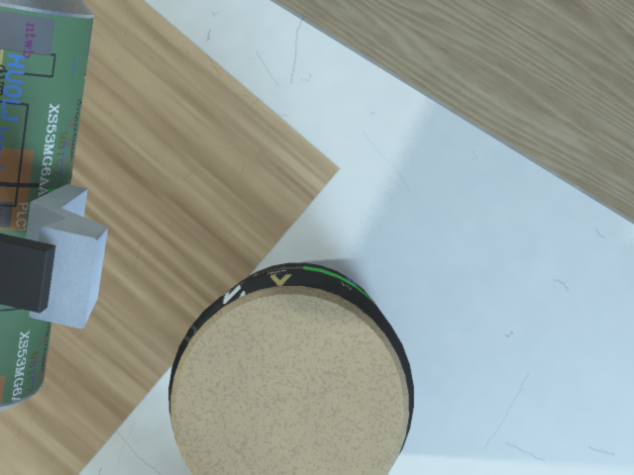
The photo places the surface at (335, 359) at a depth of thirty-three centimetres.
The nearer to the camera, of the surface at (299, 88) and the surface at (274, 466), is the surface at (274, 466).
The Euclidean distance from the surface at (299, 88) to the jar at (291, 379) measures eighteen centimetres.
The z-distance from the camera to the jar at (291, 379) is thirty-three centimetres.
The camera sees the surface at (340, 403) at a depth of thirty-three centimetres.
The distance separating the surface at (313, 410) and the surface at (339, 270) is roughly fourteen centimetres.
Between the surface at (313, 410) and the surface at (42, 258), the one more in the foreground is the surface at (42, 258).
